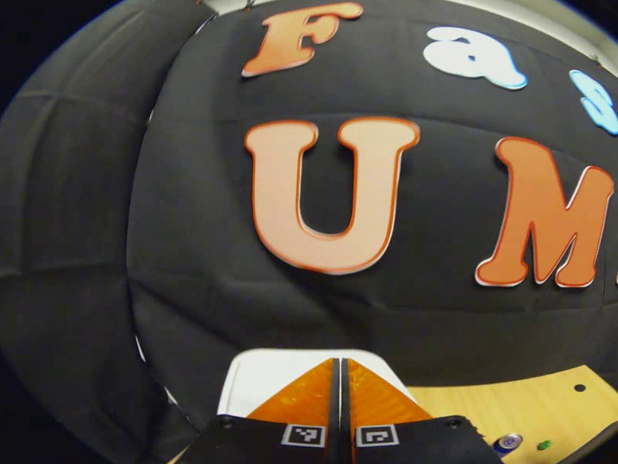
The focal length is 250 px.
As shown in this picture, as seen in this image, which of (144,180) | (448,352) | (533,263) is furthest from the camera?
(144,180)

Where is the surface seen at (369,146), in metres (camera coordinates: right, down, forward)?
(0.103, -0.174, 0.407)

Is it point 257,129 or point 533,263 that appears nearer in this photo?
point 533,263

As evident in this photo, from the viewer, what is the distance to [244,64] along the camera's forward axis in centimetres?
50.8

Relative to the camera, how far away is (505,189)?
34.6 centimetres

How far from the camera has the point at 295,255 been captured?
19.62 inches

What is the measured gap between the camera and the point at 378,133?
1.306ft

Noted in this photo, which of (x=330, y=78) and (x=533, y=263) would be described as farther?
(x=330, y=78)

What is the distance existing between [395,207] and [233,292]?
406 millimetres

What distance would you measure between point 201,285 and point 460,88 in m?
0.76

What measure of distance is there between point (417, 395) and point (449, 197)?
0.60 m

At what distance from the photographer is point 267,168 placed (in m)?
0.49

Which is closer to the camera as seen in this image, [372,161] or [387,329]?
[372,161]

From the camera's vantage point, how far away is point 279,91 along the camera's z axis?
48.0 centimetres

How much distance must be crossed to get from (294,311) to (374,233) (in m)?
0.27

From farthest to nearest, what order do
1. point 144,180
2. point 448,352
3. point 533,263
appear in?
1. point 144,180
2. point 448,352
3. point 533,263

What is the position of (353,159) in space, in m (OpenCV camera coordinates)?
(0.080, -0.153, 0.437)

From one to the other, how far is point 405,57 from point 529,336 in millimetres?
804

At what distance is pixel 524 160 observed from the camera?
1.053ft

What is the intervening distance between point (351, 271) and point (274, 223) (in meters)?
0.19

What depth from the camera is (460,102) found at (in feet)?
1.18

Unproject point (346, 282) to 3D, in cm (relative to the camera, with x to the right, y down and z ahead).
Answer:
(7.4, 11.2, 47.4)

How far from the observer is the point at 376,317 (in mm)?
470
